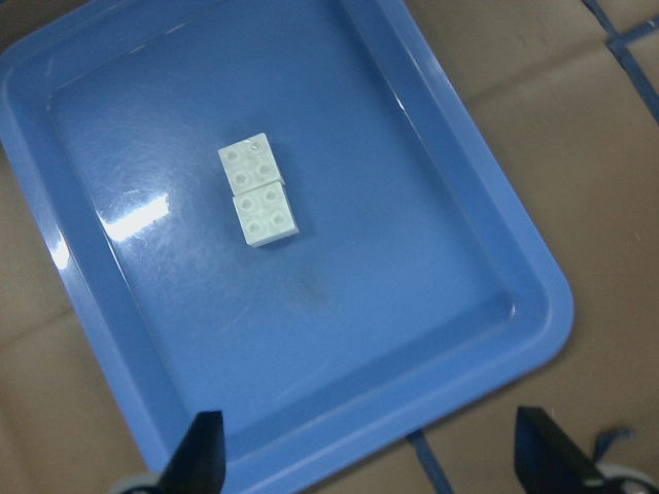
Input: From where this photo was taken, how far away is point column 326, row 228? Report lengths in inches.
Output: From the viewpoint of this photo, point column 326, row 228 is 12.4 inches away.
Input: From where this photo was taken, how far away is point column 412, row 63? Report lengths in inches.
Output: From the viewpoint of this photo, point column 412, row 63 is 11.4 inches away.
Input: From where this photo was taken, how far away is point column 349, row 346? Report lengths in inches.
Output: From the viewpoint of this photo, point column 349, row 346 is 12.0 inches away.
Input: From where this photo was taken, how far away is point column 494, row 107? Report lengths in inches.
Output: From the viewpoint of this photo, point column 494, row 107 is 12.4 inches away.
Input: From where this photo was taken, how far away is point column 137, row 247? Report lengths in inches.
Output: From the viewpoint of this photo, point column 137, row 247 is 12.7 inches away.
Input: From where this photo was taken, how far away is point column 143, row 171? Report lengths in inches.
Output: From the viewpoint of this photo, point column 143, row 171 is 12.9 inches away.
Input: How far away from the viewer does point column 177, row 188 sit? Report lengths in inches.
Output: Measured from the camera, point column 177, row 188 is 12.8 inches away.
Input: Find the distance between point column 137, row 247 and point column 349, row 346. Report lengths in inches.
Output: Point column 137, row 247 and point column 349, row 346 are 6.2 inches apart.
